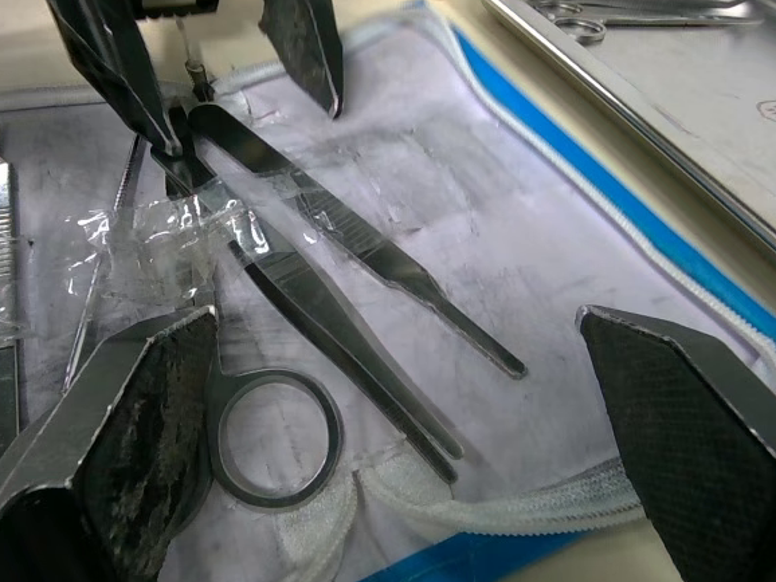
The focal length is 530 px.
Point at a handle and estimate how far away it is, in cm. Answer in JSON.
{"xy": [227, 389], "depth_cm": 10.4}
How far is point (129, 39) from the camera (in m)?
0.128
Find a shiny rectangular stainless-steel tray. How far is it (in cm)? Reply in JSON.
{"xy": [694, 89], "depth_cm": 17.7}
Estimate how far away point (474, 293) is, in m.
0.117
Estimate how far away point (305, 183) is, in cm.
13.7
